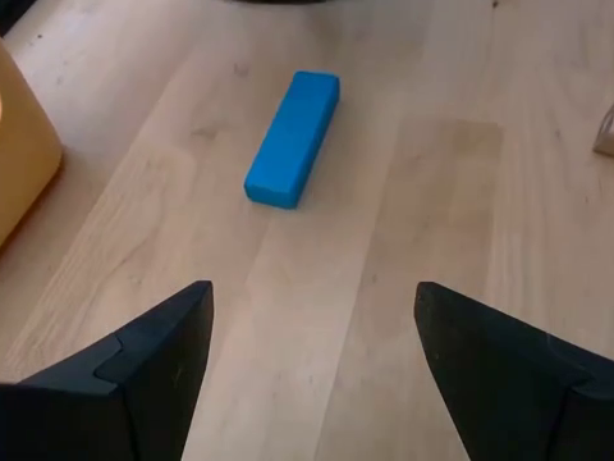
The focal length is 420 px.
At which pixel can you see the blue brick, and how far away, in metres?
[293,121], 0.203 metres

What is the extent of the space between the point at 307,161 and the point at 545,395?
147mm

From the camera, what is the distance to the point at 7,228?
194 millimetres

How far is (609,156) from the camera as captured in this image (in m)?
0.193

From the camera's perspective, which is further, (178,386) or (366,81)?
(366,81)

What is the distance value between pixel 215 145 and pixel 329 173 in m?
0.065

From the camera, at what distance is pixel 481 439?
0.268ft

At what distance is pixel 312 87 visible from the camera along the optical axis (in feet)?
0.699

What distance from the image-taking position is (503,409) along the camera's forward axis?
2.94 inches

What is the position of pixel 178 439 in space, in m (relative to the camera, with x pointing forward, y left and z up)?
(0.079, 0.025, -0.041)

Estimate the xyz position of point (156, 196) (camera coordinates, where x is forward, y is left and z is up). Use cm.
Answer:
(20.8, 7.7, 1.7)

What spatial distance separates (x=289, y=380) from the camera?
15.8 cm

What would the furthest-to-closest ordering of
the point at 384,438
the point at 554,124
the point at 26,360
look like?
the point at 554,124 → the point at 26,360 → the point at 384,438

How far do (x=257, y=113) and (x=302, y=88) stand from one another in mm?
30

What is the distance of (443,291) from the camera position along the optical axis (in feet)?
0.330

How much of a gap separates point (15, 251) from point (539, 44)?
296mm

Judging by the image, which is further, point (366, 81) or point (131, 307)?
point (366, 81)

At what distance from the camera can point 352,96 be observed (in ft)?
0.747
